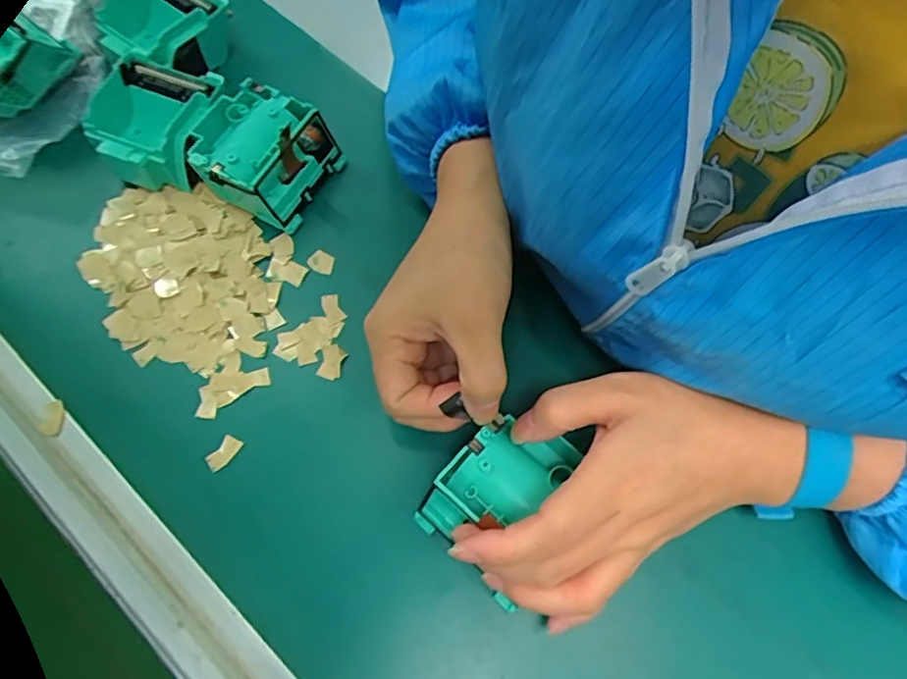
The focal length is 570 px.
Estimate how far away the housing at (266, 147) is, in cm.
36.6
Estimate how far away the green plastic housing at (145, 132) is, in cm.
36.9
